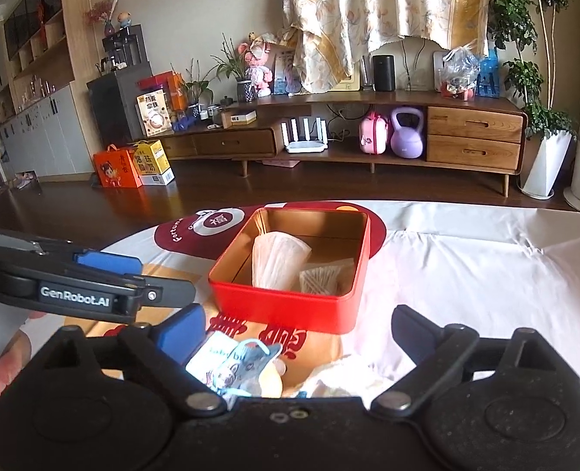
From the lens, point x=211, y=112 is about 207 cm away.
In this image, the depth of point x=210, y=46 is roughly 191 cm.
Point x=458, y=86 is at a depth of 133 cm.
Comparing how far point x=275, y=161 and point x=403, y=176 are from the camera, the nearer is point x=403, y=176.
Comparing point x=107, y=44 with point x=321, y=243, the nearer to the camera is point x=321, y=243.
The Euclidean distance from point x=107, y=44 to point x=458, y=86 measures 257 cm.
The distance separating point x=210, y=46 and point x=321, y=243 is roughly 201 cm.
